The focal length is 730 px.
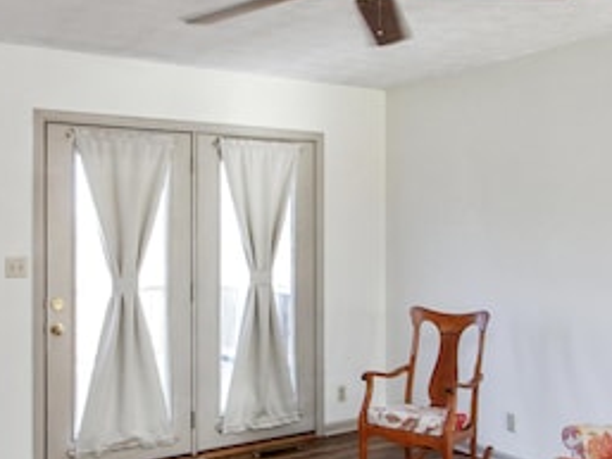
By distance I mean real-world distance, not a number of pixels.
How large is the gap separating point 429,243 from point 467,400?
3.59 ft

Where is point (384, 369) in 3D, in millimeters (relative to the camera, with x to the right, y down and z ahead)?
(585, 1049, 5406)

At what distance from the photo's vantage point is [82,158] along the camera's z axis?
421 centimetres

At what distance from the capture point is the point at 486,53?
418cm

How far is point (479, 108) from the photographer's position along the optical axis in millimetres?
4601

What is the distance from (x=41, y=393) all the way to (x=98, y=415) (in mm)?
367

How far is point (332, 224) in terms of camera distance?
5.16m

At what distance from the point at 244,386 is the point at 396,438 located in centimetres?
121

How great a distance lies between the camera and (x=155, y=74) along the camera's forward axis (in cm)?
444

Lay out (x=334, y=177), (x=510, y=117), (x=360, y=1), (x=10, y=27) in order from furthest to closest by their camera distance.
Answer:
1. (x=334, y=177)
2. (x=510, y=117)
3. (x=10, y=27)
4. (x=360, y=1)

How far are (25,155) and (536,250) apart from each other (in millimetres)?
2938

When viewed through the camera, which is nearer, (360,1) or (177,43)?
(360,1)

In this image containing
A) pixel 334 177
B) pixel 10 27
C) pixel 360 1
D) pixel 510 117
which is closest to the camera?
pixel 360 1

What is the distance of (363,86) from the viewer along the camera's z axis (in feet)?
17.1

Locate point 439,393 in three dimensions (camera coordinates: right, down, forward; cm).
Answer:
(81, 100, 439)

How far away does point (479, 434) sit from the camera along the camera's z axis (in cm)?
461

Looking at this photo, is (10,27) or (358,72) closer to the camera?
(10,27)

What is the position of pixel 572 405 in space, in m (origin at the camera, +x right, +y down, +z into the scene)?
(1.49, 0.99, 4.05)

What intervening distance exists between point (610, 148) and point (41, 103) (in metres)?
3.09

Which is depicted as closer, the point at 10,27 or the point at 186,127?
the point at 10,27

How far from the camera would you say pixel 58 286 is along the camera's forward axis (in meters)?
4.13

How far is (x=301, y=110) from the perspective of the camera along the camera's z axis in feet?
16.5

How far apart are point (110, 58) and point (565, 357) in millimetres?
3111
